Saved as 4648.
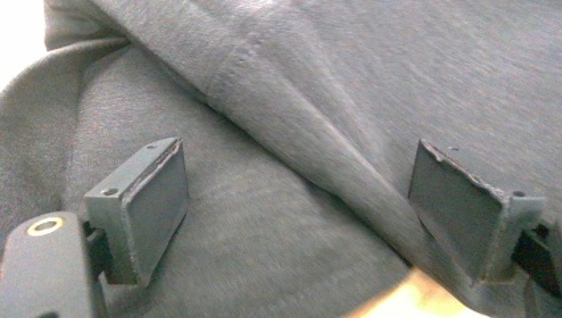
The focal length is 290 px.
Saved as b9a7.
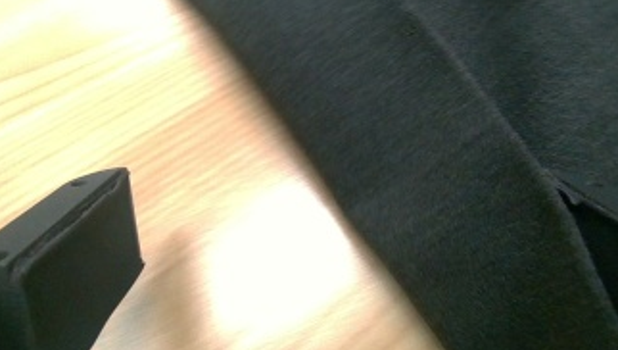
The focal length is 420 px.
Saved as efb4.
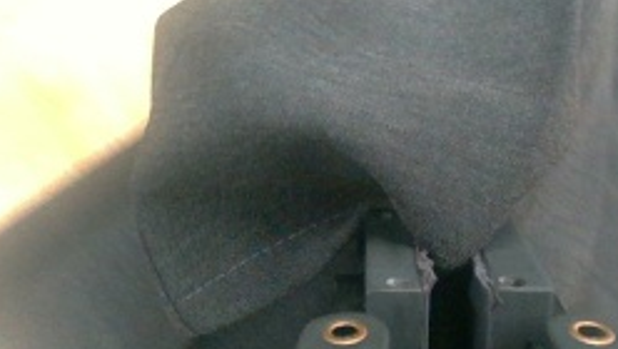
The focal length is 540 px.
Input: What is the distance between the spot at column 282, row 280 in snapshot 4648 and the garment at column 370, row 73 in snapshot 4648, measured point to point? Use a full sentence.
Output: The distance separating the spot at column 282, row 280 in snapshot 4648 and the garment at column 370, row 73 in snapshot 4648 is roughly 10.9 centimetres.
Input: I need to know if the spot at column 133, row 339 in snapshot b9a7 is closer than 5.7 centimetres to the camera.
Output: No.
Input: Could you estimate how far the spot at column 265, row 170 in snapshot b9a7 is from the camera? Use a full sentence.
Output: The spot at column 265, row 170 in snapshot b9a7 appears at a camera distance of 12.3 centimetres.
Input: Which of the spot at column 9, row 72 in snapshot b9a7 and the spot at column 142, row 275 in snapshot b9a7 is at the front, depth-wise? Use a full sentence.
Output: Between the spot at column 9, row 72 in snapshot b9a7 and the spot at column 142, row 275 in snapshot b9a7, the one that comes first in depth is the spot at column 142, row 275 in snapshot b9a7.
